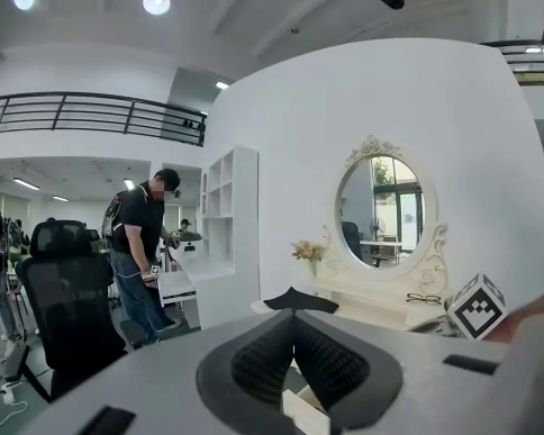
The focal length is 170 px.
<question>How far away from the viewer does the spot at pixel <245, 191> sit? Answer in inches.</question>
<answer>~59.4 inches</answer>
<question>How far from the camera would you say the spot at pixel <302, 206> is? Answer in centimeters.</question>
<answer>~113.4 centimeters</answer>
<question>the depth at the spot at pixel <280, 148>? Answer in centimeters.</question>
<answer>~135.4 centimeters</answer>
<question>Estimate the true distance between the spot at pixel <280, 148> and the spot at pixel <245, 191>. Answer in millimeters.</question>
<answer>~477 millimeters</answer>
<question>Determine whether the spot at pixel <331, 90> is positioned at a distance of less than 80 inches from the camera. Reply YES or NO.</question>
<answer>YES</answer>
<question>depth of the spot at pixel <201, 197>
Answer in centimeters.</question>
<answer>~222.2 centimeters</answer>
